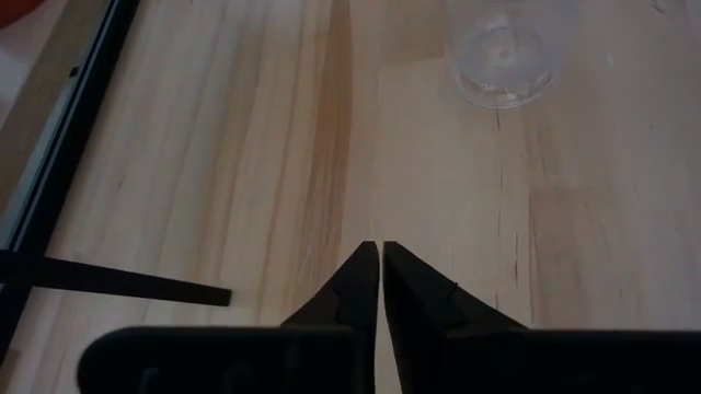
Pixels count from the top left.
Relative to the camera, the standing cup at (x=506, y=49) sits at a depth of 0.232 m.
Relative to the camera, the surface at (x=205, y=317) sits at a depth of 0.234 m.
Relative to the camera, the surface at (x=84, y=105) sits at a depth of 0.341 m.
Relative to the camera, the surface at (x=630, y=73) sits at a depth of 0.202 m.
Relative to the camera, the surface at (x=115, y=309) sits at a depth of 0.260 m.
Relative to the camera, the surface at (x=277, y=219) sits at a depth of 0.242 m.
